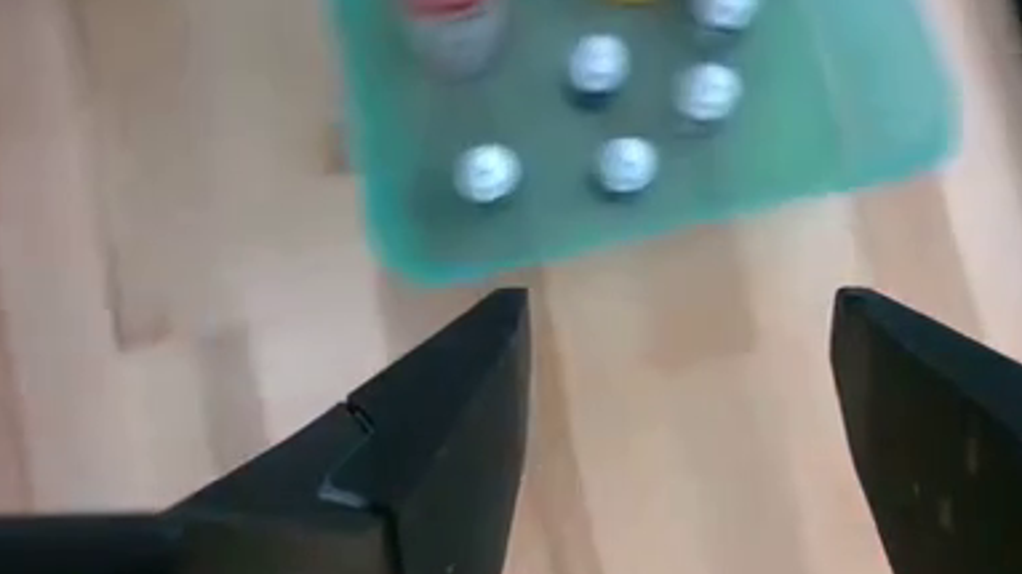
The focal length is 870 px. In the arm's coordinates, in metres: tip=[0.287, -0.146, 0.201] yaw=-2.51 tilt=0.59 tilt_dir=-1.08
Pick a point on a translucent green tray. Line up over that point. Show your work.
Translucent green tray: pixel (839, 126)
Where the gripper would land: (593, 373)
Offset right in the image ~ 0.095 m
Offset up in the image ~ 0.096 m
Image right, in the arm's axes = (cos(yaw), sin(yaw)) = (cos(-2.51), sin(-2.51)) = (-0.807, -0.590)
Image up, in the arm's axes = (-sin(yaw), cos(yaw)) = (0.590, -0.807)
Move = offset right * image right + offset up * image up = 0.095 * (-0.807, -0.590) + 0.096 * (0.590, -0.807) = (-0.020, -0.134) m
Goal = tip + move = (0.287, -0.146) + (-0.020, -0.134) = (0.267, -0.280) m
Length of the move = sqrt((-0.020)**2 + (-0.134)**2) = 0.135 m
Lined up before the move (within 0.02 m)? 0.135 >= 0.02, so no
